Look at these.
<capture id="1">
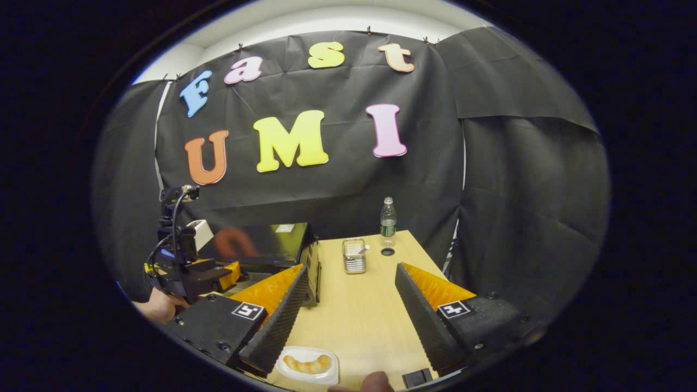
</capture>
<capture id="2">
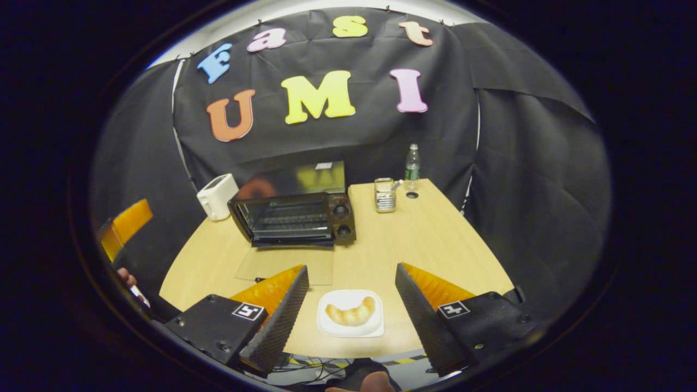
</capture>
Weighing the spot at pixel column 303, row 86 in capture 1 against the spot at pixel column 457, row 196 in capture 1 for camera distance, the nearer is the spot at pixel column 303, row 86 in capture 1.
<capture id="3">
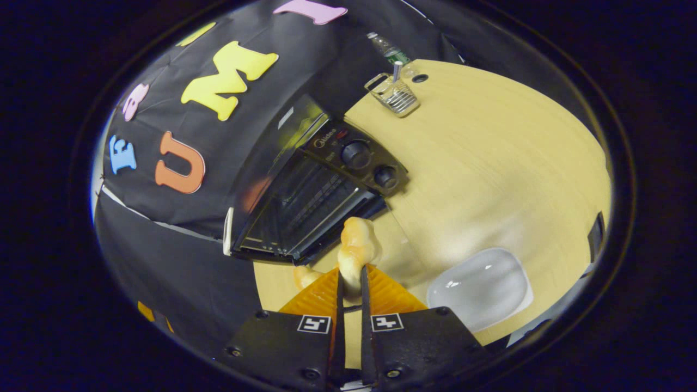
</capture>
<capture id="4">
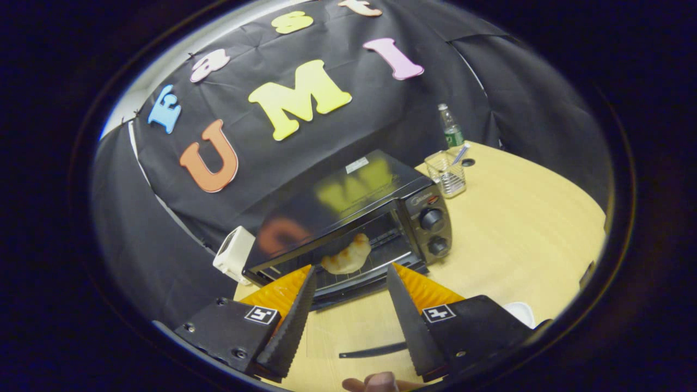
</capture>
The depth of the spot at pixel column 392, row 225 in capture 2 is 54.4 centimetres.
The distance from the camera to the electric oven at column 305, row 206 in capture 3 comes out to 38.6 centimetres.
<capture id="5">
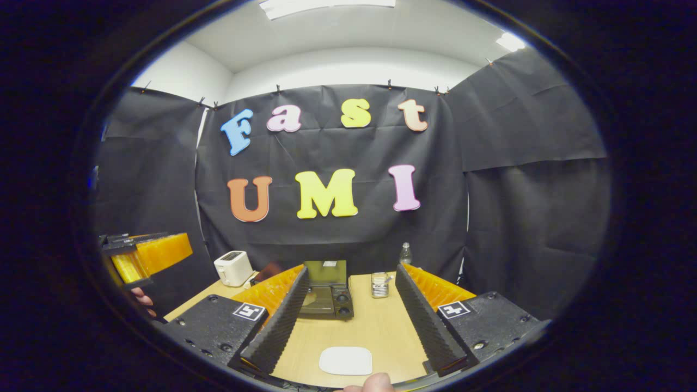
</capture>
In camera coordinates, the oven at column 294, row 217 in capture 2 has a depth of 53.6 centimetres.
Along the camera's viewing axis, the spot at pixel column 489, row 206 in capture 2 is 76.3 centimetres out.
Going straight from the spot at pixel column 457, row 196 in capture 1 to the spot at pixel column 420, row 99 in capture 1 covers 64.1 centimetres.
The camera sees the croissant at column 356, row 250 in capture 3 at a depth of 13.6 centimetres.
